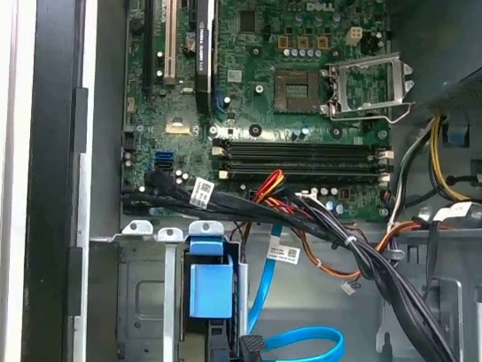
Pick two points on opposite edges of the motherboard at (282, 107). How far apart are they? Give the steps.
True size ~ 23.1 cm
Opposite edges: (126, 104), (380, 110)
Apparent size = sqrt((380 - 126)**2 + (110 - 104)**2) = 254 px
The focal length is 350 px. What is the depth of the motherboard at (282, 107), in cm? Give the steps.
Depth = focal length * true size / apparent size = 350 * 23.1 / 254 = 31.8 cm
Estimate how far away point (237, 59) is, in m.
0.331
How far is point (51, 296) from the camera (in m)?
0.158
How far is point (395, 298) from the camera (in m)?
0.226
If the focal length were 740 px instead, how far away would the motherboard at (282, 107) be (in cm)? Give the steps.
Depth = focal length * true size / apparent size = 740 * 23.1 / 254 = 67.3 cm
